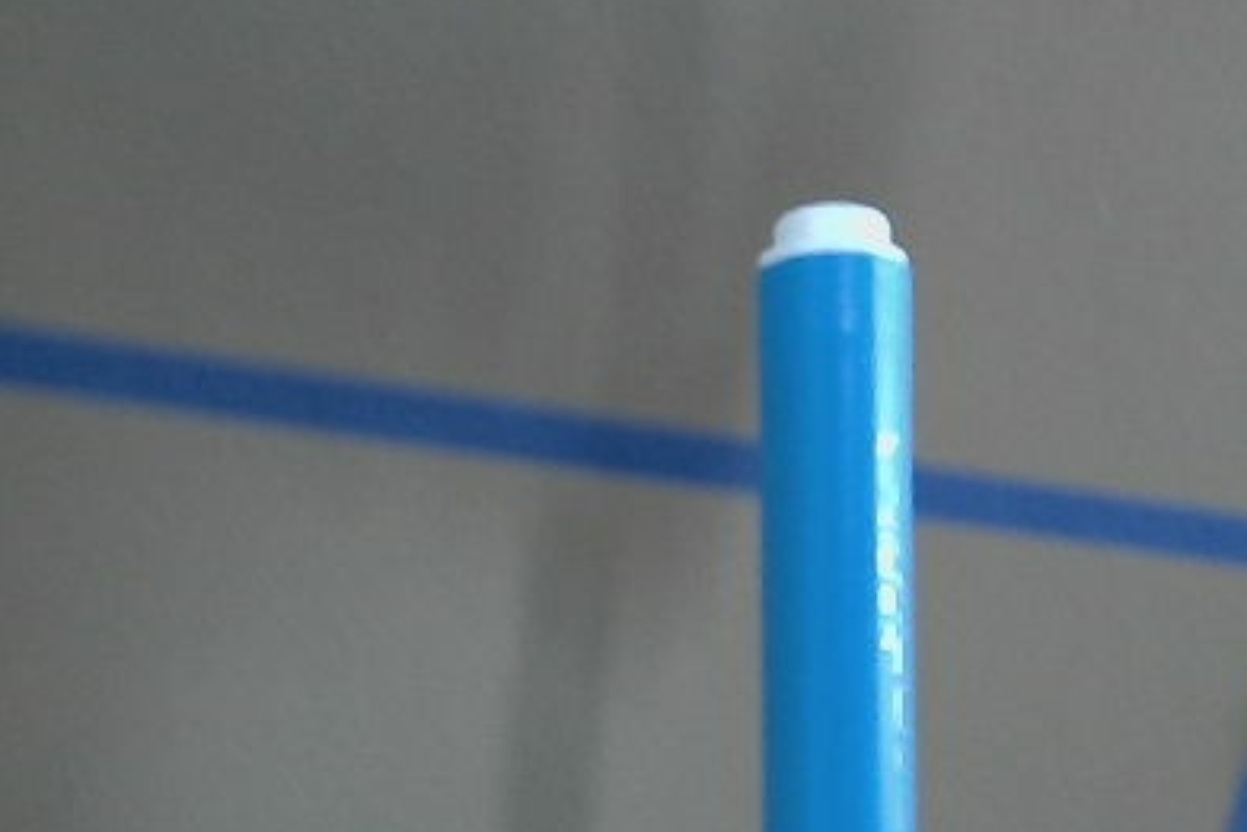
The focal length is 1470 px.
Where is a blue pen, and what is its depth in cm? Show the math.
Pixel: (833, 269)
Opposite edges: (766, 743), (913, 742)
Size in pixels = √((913 − 766)² + (743 − 742)²) = 147 px
Real size ≈ 1.5 cm
Depth = focal length × real size / size in pixels = 1470 × 1.5 / 147 = 15.0 cm
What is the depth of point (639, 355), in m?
0.260
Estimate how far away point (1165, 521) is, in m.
0.290
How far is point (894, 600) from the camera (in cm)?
15.2
